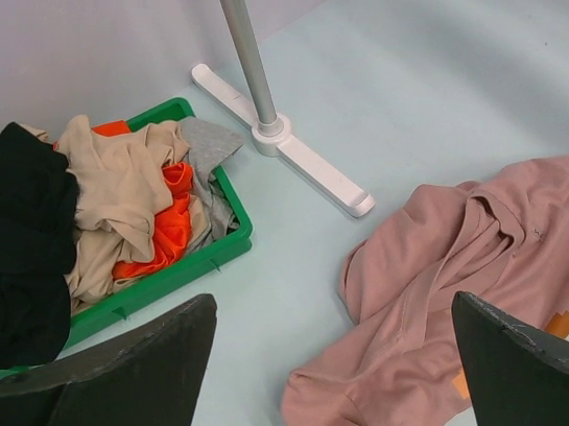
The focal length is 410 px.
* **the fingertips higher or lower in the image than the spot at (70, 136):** lower
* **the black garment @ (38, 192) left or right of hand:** left
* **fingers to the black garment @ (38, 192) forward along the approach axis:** 0.24 metres
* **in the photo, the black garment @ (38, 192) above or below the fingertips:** above
